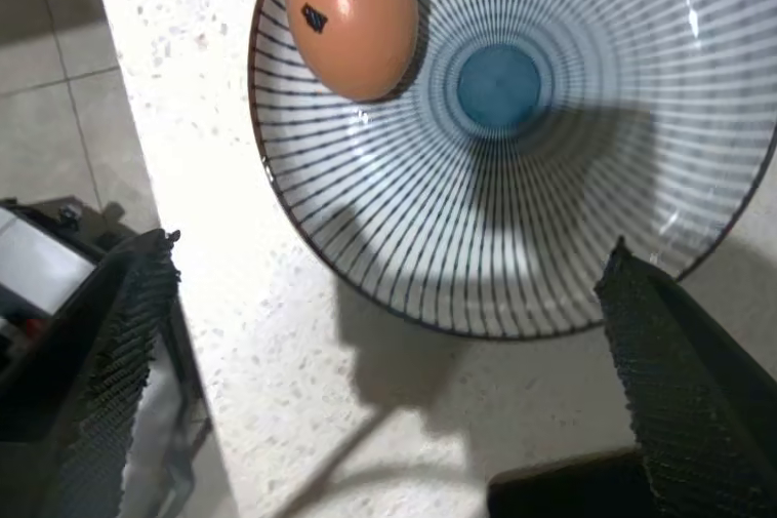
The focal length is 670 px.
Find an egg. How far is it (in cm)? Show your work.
Position in the image: (351, 3)
Opposite edges: (288, 13), (417, 13)
Apparent span = 417 - 288 = 129 px
Physical span ≈ 4.0 cm
Depth = focal length · physical span / apparent span = 670 · 4.0 / 129 = 20.8 cm
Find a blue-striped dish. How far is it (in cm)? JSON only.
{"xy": [574, 128], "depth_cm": 24.3}
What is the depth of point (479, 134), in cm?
24.6
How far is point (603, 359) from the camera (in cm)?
26.5
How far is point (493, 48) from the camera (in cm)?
24.0
